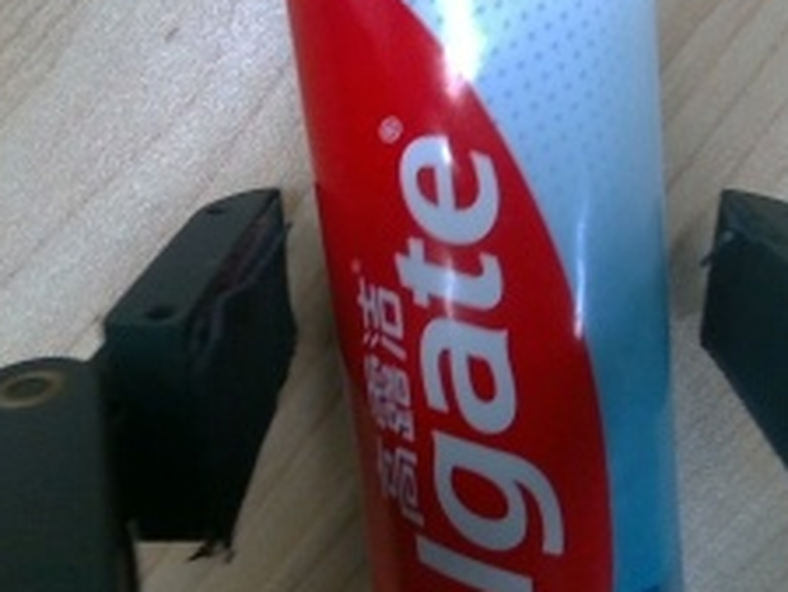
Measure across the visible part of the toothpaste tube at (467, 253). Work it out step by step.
True size: about 3.3 cm
Edges: (327, 260), (663, 245)
Size in pixels = sqrt((663 - 327)^2 + (260 - 245)^2) = 336 px
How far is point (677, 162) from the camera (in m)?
0.109
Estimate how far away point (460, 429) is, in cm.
7.0
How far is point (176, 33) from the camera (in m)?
0.100
